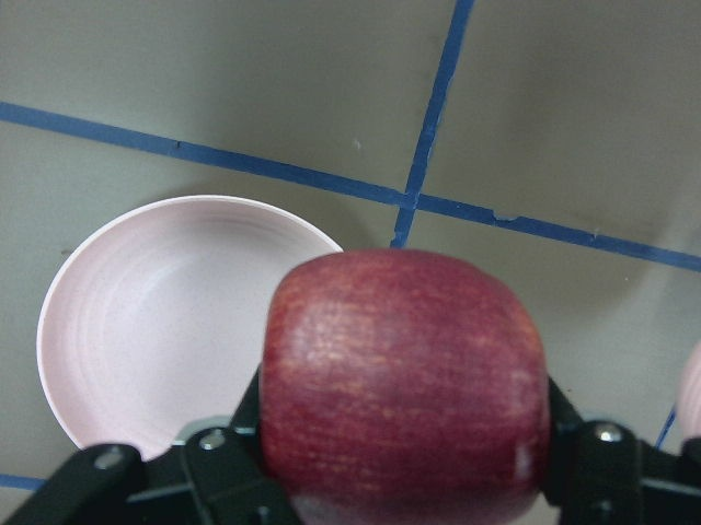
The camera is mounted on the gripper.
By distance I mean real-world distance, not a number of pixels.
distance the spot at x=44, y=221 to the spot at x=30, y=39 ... 3.8 in
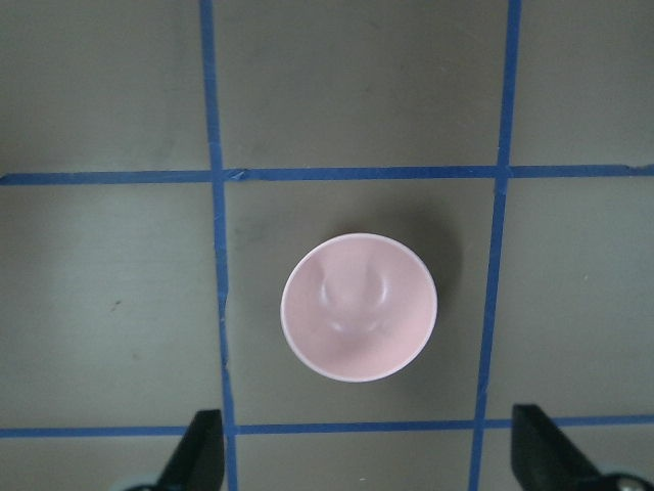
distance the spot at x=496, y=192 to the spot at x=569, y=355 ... 6.6 in
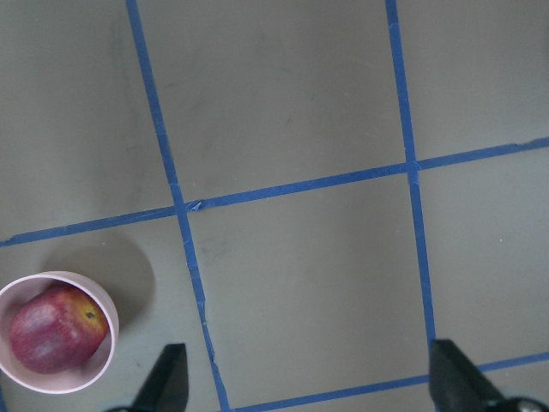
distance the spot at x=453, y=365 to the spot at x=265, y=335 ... 12.4 in
